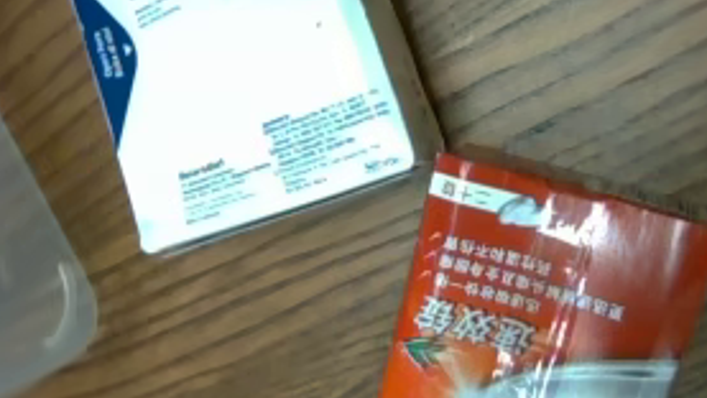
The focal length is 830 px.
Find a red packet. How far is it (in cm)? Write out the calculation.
Pixel: (557, 279)
Endpoints: (398, 314), (667, 393)
Size in pixels = sqrt((667 - 398)^2 + (393 - 314)^2) = 280 px
Physical size ≈ 6.9 cm
Distance from the camera = focal length * physical size / size in pixels = 830 * 6.9 / 280 = 20.5 cm
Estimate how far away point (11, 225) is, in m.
0.249
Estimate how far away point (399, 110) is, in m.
0.196
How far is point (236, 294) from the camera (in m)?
0.260
